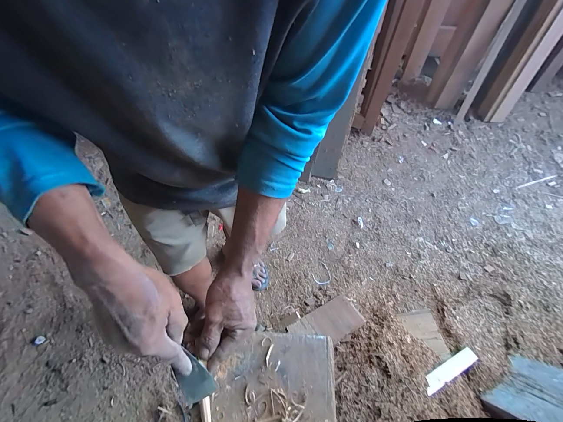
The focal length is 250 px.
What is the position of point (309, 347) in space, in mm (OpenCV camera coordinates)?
(45, 219, 407)

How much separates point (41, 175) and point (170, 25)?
19.1 cm

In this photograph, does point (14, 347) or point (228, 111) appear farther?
point (14, 347)

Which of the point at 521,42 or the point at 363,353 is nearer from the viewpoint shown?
the point at 363,353

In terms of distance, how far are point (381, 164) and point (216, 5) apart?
1.42 metres

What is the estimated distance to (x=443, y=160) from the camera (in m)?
1.48

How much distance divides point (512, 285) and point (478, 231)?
0.28 metres

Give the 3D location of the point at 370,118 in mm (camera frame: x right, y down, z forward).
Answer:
(541, -559, 1536)

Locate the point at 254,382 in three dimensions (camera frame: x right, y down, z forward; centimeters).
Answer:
(-4.0, 25.2, 37.3)

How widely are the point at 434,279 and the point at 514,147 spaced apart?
1.15 meters

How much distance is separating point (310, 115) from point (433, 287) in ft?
3.77

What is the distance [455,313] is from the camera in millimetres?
1066

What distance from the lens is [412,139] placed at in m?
1.53

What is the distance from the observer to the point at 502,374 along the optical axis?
0.91 metres

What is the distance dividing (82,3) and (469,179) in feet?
5.80

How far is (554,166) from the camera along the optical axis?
5.114 ft

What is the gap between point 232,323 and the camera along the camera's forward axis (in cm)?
34.9

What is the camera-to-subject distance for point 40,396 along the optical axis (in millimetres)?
857

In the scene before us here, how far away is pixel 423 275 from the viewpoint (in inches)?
45.19

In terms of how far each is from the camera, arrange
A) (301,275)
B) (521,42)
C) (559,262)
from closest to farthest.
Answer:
(301,275) → (559,262) → (521,42)

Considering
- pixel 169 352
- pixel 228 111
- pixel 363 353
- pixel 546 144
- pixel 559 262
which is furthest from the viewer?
pixel 546 144

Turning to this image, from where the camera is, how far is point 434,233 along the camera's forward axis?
1271 mm

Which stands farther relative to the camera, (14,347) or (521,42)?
(521,42)
